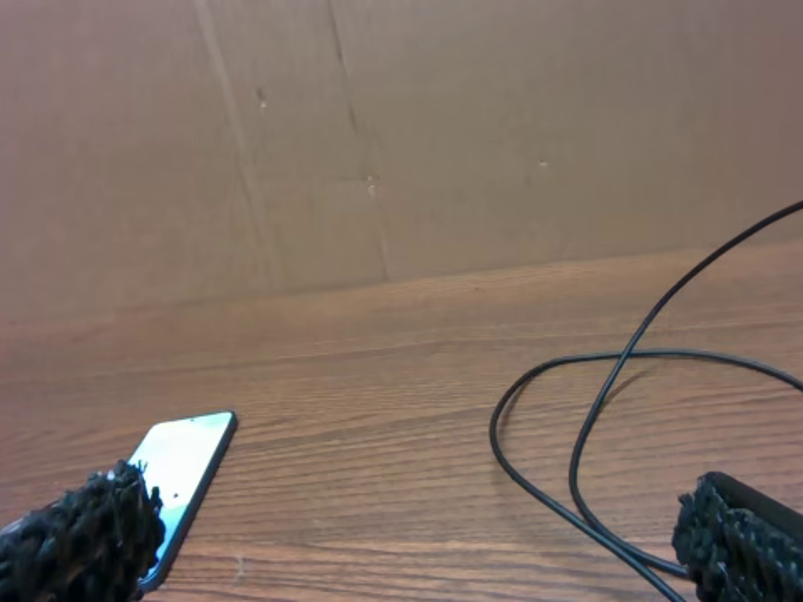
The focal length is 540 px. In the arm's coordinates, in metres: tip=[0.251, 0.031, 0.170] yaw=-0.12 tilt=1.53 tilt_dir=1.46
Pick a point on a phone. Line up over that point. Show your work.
Phone: pixel (179, 452)
Going straight down, the gripper lands: below the image
Offset right in the image: about -0.225 m
Offset up in the image: about 0.244 m
Image right, in the arm's axes = (cos(yaw), sin(yaw)) = (cos(-0.12), sin(-0.12)) = (0.993, -0.120)
Image up, in the arm's axes = (-sin(yaw), cos(yaw)) = (0.120, 0.993)
Move = offset right * image right + offset up * image up = -0.225 * (0.993, -0.120) + 0.244 * (0.120, 0.993) = (-0.194, 0.269) m
New position = tip + move = (0.251, 0.031) + (-0.194, 0.269) = (0.057, 0.300) m
Distance to move = sqrt((-0.194)^2 + 0.269^2) = 0.332 m
Lined up already (within 0.02 m)? 0.332 >= 0.02, so no
